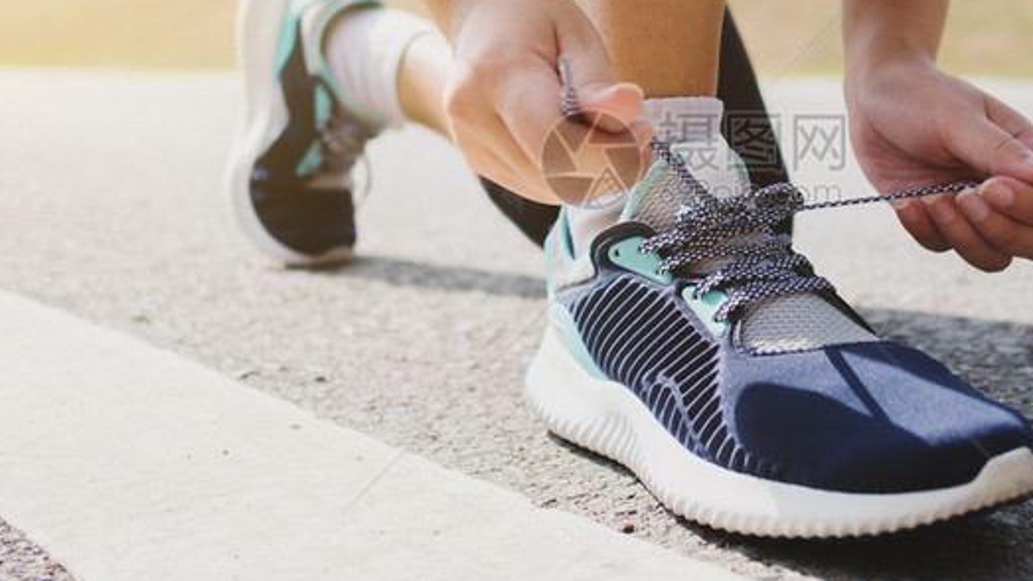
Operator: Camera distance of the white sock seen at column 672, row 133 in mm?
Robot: 805 mm.
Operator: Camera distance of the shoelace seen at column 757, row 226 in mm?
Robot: 828 mm.
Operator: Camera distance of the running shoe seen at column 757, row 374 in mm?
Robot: 744 mm.
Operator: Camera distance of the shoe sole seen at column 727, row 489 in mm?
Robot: 716 mm.
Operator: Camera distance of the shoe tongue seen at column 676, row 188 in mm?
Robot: 837 mm.
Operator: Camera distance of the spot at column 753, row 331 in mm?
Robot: 772 mm.
